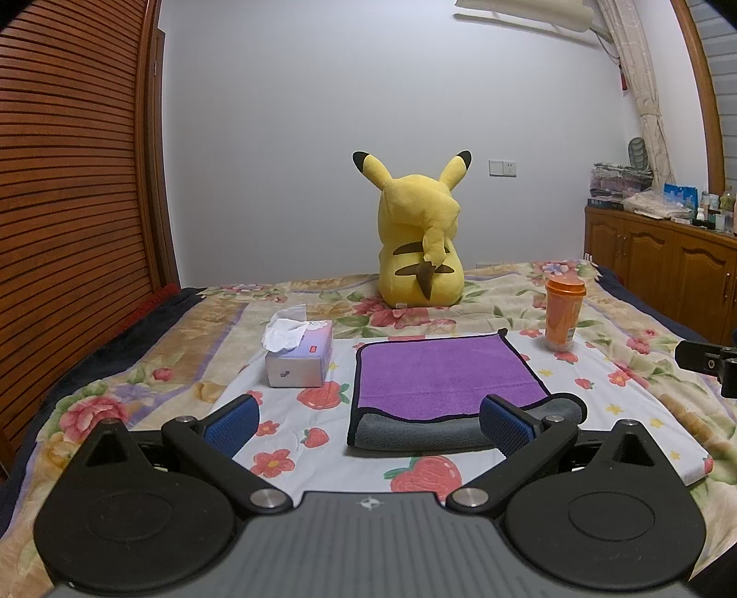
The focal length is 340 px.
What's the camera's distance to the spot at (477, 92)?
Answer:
About 157.0cm
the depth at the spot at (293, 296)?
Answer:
About 105.6cm
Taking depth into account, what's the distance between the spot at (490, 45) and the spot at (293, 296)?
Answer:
About 185.3cm
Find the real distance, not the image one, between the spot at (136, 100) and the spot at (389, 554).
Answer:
About 115.9cm
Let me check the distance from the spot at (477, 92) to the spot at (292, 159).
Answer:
About 111.6cm
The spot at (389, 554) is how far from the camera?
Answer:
About 4.6cm
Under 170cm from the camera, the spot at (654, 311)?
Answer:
Yep
